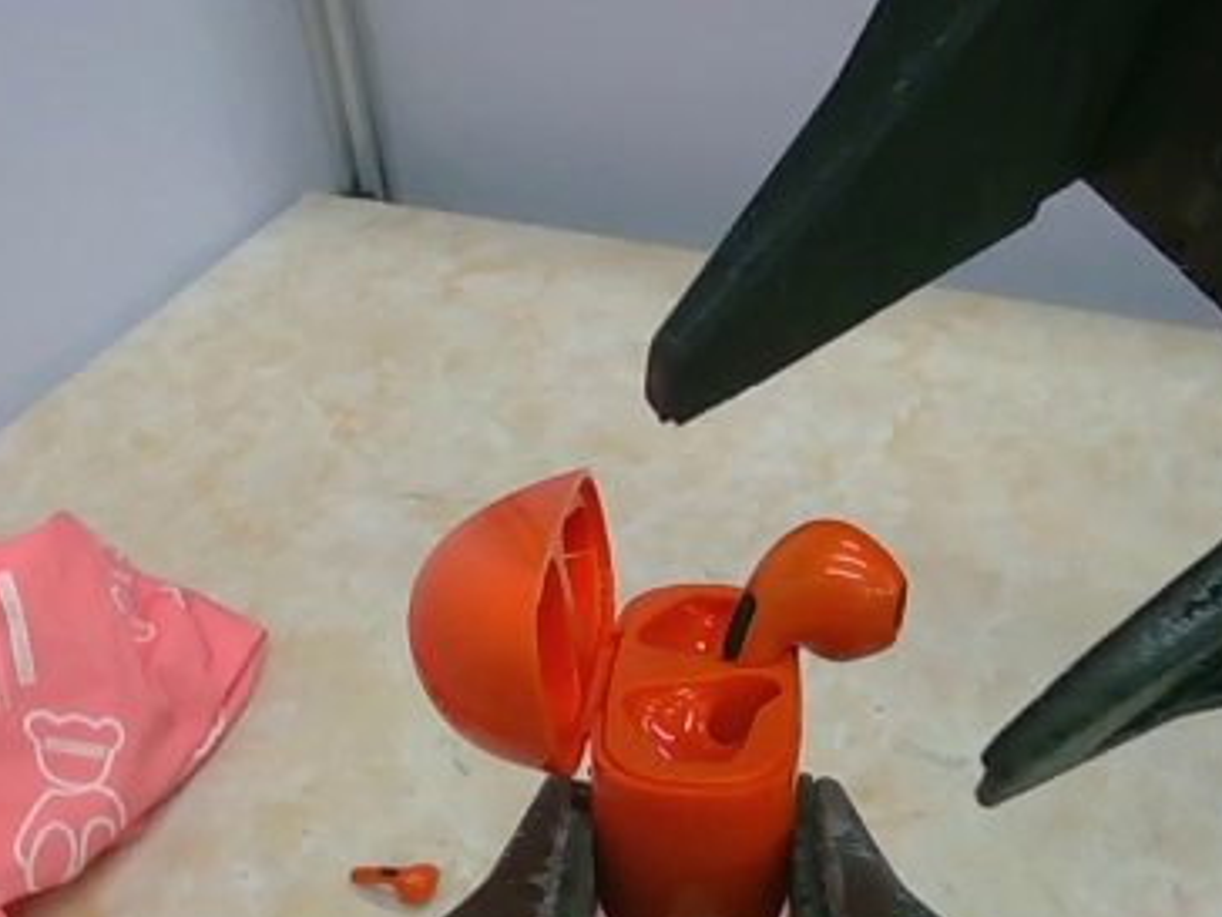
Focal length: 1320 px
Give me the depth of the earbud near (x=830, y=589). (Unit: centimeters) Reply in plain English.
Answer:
The estimated depth of the earbud near (x=830, y=589) from the camera is 13.5 cm.
